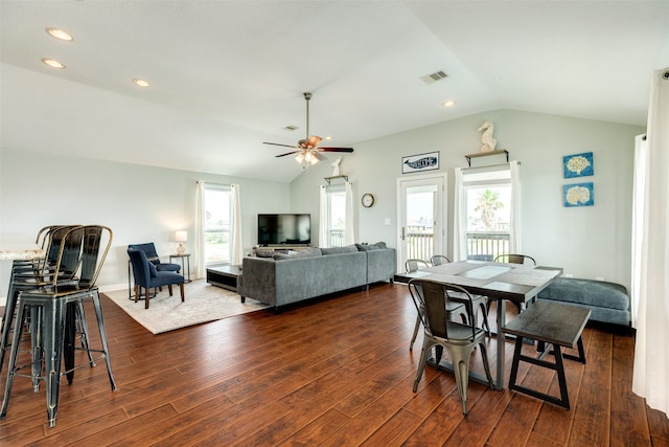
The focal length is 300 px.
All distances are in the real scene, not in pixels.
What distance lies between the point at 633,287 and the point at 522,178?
2.01 m

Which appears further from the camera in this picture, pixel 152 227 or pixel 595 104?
pixel 152 227

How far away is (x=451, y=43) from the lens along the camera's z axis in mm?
2992

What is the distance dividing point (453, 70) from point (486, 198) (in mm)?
2421

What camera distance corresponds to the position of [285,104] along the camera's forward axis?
464 cm

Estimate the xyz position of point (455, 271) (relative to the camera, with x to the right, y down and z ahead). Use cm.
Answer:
(120, 48, 302)

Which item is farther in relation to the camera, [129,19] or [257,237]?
[257,237]

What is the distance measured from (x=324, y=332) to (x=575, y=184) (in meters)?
4.02

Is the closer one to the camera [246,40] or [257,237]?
[246,40]

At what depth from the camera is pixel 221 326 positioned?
3.67 m

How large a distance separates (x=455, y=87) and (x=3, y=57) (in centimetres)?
530

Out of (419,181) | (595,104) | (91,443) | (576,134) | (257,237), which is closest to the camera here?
(91,443)

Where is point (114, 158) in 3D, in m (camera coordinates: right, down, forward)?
(-4.09, -1.20, 5.67)

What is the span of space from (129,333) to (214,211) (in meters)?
4.20

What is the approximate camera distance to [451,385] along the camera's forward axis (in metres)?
2.35

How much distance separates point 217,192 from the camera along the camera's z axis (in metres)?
7.40

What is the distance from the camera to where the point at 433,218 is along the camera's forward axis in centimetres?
586

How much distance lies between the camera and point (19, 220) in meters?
4.83

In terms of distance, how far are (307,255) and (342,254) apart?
692 millimetres

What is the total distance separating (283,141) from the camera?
267 inches

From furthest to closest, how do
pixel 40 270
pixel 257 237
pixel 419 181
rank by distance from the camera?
1. pixel 257 237
2. pixel 419 181
3. pixel 40 270

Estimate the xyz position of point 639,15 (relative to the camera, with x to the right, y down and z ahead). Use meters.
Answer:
(1.98, -1.35, 1.98)

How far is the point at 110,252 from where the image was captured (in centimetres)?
571
